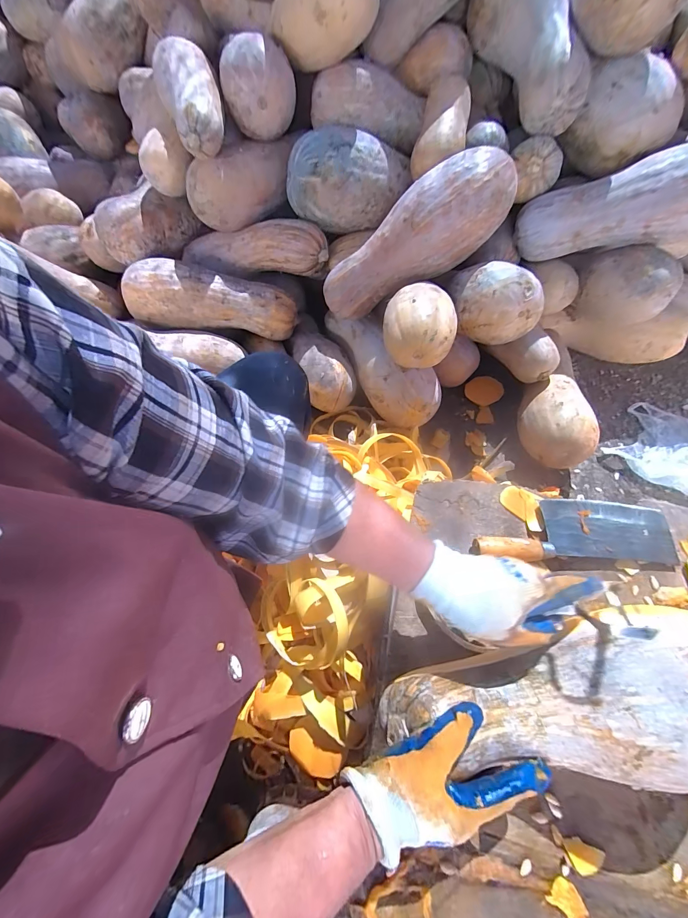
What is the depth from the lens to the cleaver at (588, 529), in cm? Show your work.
Opposite edges: (474, 540), (677, 551)
Real span across the view: about 27.8 cm
Span in pixels = sqrt((677 - 474)^2 + (551 - 540)^2) = 203 px
Focal length: about 340 px
Depth = focal length * real span / span in pixels = 340 * 27.8 / 203 = 46.6 cm
